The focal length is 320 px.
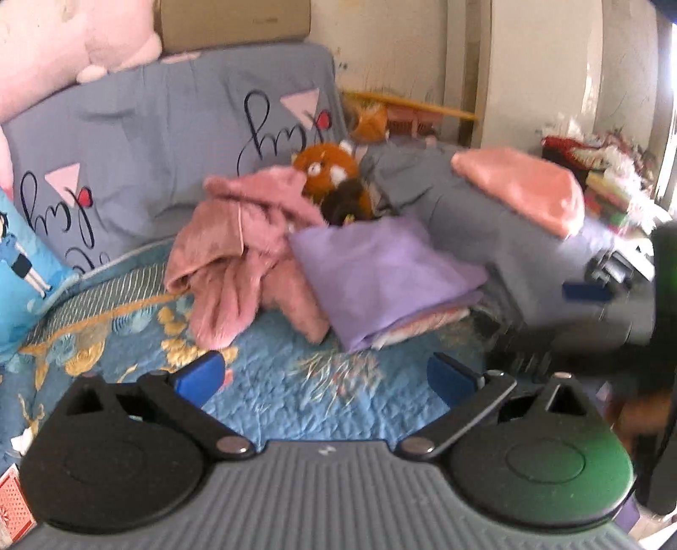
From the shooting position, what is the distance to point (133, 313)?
1.665ft

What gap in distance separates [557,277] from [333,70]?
27.24 inches

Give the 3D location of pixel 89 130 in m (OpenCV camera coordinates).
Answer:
(-0.525, -0.324, 0.488)

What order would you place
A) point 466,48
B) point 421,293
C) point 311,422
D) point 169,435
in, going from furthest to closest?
point 466,48
point 421,293
point 311,422
point 169,435

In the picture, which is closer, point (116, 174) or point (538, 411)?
point (538, 411)

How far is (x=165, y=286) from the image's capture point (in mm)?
520

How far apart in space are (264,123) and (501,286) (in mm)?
602

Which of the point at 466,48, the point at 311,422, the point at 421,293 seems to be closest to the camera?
the point at 311,422

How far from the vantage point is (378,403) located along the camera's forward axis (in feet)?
1.205

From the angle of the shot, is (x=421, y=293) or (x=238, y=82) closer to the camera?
(x=421, y=293)

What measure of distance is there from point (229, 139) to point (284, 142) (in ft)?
0.430

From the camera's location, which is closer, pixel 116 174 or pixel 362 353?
pixel 362 353

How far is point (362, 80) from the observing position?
2.909ft

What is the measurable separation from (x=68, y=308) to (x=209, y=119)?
527 mm

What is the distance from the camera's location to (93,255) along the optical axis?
23.09 inches

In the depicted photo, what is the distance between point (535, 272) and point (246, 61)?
0.727 meters

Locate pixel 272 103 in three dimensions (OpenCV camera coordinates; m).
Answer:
(-0.127, -0.406, 0.645)

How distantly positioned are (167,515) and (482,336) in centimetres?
50.7

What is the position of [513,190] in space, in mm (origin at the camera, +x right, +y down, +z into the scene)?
(324, -151, 464)

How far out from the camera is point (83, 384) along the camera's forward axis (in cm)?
6.9

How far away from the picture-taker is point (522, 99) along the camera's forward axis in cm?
66.2

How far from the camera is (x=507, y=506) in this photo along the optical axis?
1.45 inches

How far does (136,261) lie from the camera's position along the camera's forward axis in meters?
0.624
